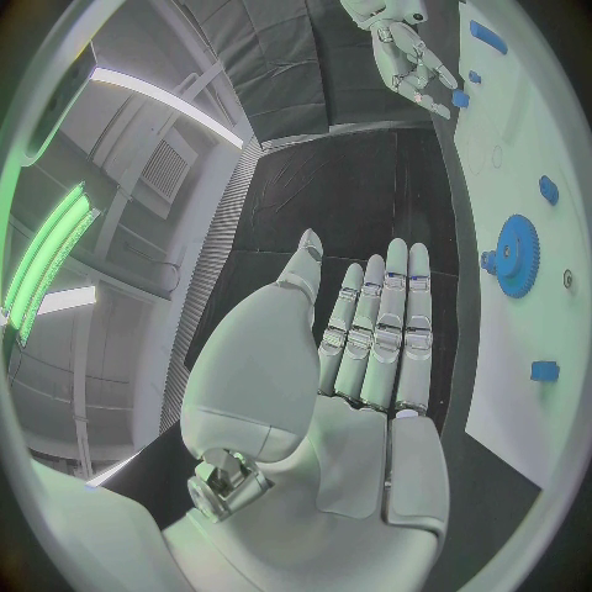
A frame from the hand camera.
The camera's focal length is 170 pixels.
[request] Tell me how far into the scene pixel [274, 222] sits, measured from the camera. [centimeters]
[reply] 96.7 cm
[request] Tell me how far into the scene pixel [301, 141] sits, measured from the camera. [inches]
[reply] 42.6 in
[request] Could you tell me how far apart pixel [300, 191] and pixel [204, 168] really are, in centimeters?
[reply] 174.7 cm
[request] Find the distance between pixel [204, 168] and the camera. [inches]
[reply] 69.5 in
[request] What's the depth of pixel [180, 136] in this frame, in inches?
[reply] 56.0 in
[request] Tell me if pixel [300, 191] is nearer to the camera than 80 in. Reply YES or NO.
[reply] YES
